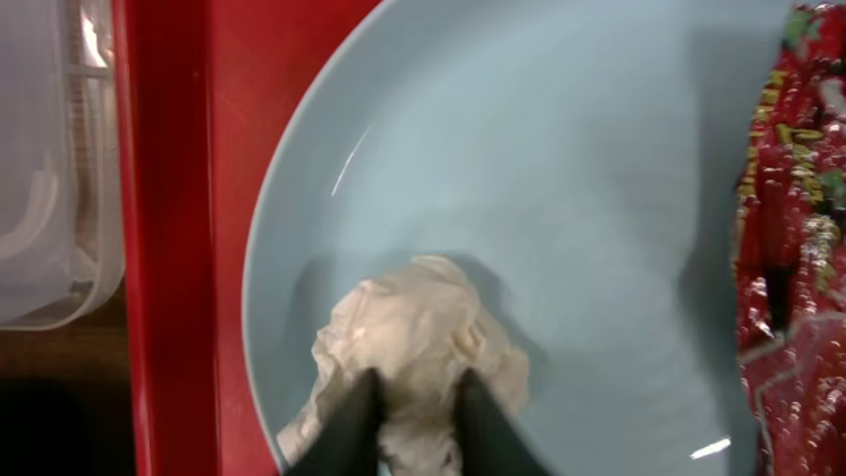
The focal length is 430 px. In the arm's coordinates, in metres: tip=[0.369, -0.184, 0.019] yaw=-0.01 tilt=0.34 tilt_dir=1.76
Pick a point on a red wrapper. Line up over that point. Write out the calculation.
Red wrapper: at (793, 198)
Spot straight below the gripper: (419, 391)
Offset right in the image ~ 0.082 m
Offset up in the image ~ 0.043 m
Image right, in the arm's axes = (cos(yaw), sin(yaw)) = (cos(-0.01), sin(-0.01)) = (1.000, -0.010)
Image up, in the arm's axes = (-sin(yaw), cos(yaw)) = (0.010, 1.000)
Move = offset right * image right + offset up * image up = 0.082 * (1.000, -0.010) + 0.043 * (0.010, 1.000) = (0.082, 0.042) m
Goal = tip + move = (0.369, -0.184) + (0.082, 0.042) = (0.451, -0.142) m
Length of the move = sqrt(0.082**2 + 0.042**2) = 0.092 m
Lined up before moving (within 0.02 m)? 0.092 >= 0.02, so no
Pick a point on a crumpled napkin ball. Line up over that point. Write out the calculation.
Crumpled napkin ball: at (417, 324)
Spot straight below the gripper: (419, 391)
Offset right in the image ~ 0.000 m
Offset up in the image ~ 0.016 m
Image right, in the arm's axes = (cos(yaw), sin(yaw)) = (cos(-0.01), sin(-0.01)) = (1.000, -0.010)
Image up, in the arm's axes = (-sin(yaw), cos(yaw)) = (0.010, 1.000)
Move = offset right * image right + offset up * image up = 0.000 * (1.000, -0.010) + 0.016 * (0.010, 1.000) = (0.000, 0.016) m
Goal = tip + move = (0.369, -0.184) + (0.000, 0.016) = (0.369, -0.168) m
Length of the move = sqrt(0.000**2 + 0.016**2) = 0.016 m
Lined up before moving (within 0.02 m)? 0.016 < 0.02, so yes
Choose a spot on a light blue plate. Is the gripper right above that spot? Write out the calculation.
Light blue plate: at (555, 172)
Spot straight below the gripper: (419, 391)
Offset right in the image ~ 0.034 m
Offset up in the image ~ 0.049 m
Image right, in the arm's axes = (cos(yaw), sin(yaw)) = (cos(-0.01), sin(-0.01)) = (1.000, -0.010)
Image up, in the arm's axes = (-sin(yaw), cos(yaw)) = (0.010, 1.000)
Move = offset right * image right + offset up * image up = 0.034 * (1.000, -0.010) + 0.049 * (0.010, 1.000) = (0.034, 0.049) m
Goal = tip + move = (0.369, -0.184) + (0.034, 0.049) = (0.403, -0.135) m
Length of the move = sqrt(0.034**2 + 0.049**2) = 0.060 m
Lined up (within 0.02 m)? 0.060 >= 0.02, so no
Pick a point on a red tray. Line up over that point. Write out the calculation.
Red tray: at (167, 238)
Spot straight below the gripper: (419, 391)
Offset right in the image ~ -0.068 m
Offset up in the image ~ 0.030 m
Image right, in the arm's axes = (cos(yaw), sin(yaw)) = (cos(-0.01), sin(-0.01)) = (1.000, -0.010)
Image up, in the arm's axes = (-sin(yaw), cos(yaw)) = (0.010, 1.000)
Move = offset right * image right + offset up * image up = -0.068 * (1.000, -0.010) + 0.030 * (0.010, 1.000) = (-0.068, 0.031) m
Goal = tip + move = (0.369, -0.184) + (-0.068, 0.031) = (0.301, -0.153) m
Length of the move = sqrt((-0.068)**2 + 0.031**2) = 0.075 m
Lined up before moving (within 0.02 m)? 0.075 >= 0.02, so no
